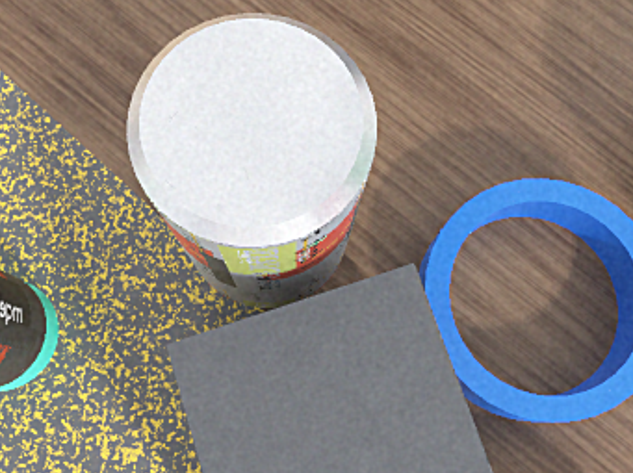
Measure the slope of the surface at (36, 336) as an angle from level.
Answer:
roughly 90 deg
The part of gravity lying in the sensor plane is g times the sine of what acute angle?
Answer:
roughly 14 deg
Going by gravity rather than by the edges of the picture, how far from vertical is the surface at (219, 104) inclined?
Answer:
roughly 90 deg
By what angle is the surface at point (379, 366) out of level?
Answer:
roughly 0 deg
